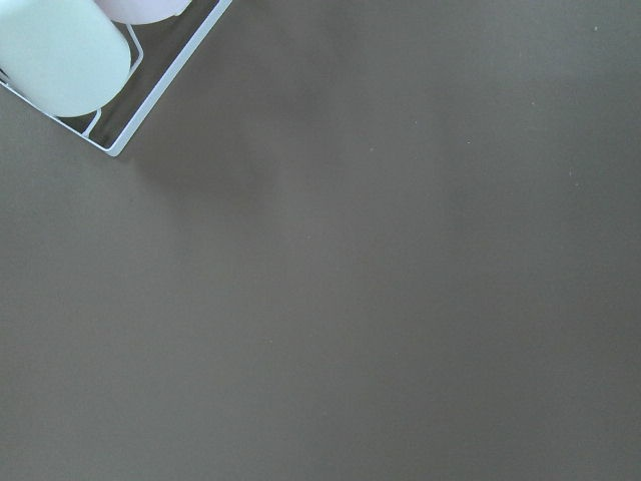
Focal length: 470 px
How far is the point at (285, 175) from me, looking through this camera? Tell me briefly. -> Its depth is about 38.6 cm.
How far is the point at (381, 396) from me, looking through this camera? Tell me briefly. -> Its depth is about 36.2 cm.
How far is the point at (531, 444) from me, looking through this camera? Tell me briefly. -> Its depth is about 36.1 cm.
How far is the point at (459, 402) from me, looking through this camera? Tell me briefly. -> Its depth is about 36.3 cm.
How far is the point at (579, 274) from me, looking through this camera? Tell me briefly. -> Its depth is about 38.3 cm.
